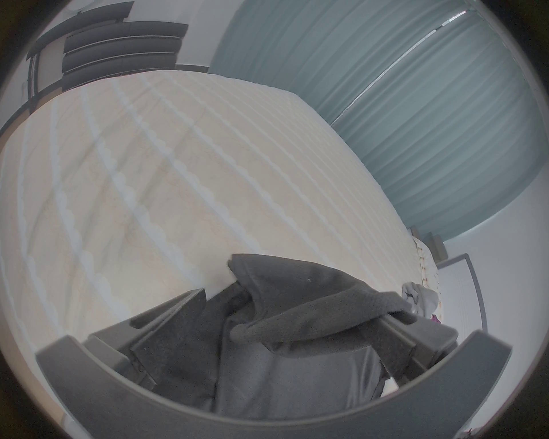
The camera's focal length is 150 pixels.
- Could you estimate how far the surface at (324,171) is from the camera? (Unit: cm)
- 40.7 cm.
- From this vantage point, how far off is the surface at (344,159)? (Unit: cm)
- 62.0 cm.
- How far away does the surface at (299,196) sit from the point where this was shot? (Unit: cm)
- 27.9 cm.
- Tell me how far into the scene the surface at (172,267) sits, measured from the camera. (Unit: cm)
- 12.2 cm.
- How far is the surface at (296,125) located from the surface at (344,159)? (Unit: cm)
- 28.6 cm.
- Of the surface at (296,125) and the surface at (302,195), which is a longer way from the camera?
- The surface at (296,125).
- How far is the surface at (332,167) from where the picture was taken? (Unit: cm)
- 46.2 cm.
